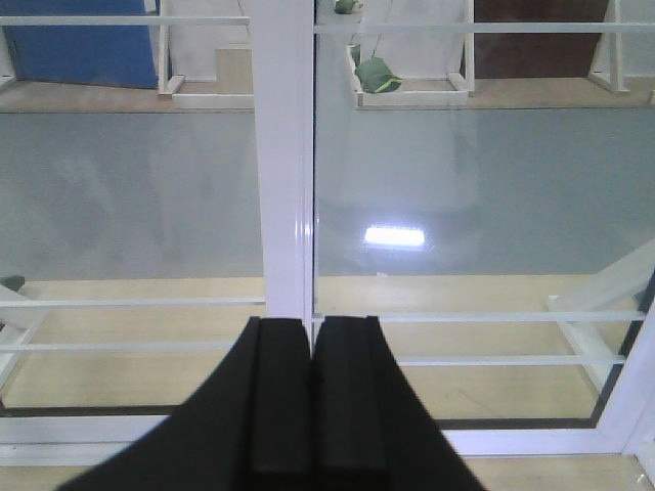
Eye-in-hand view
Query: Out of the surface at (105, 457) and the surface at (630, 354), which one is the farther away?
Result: The more distant is the surface at (105, 457).
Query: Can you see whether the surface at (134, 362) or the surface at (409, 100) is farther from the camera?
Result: Looks like the surface at (134, 362).
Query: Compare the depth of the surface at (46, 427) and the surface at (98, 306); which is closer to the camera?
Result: The surface at (98, 306) sits closer.
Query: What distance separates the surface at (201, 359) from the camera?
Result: Around 0.990 m.
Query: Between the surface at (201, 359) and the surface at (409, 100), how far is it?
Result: About 0.635 m, straight-line.
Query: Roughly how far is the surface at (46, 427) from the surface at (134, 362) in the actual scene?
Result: Roughly 0.262 m in a straight line.
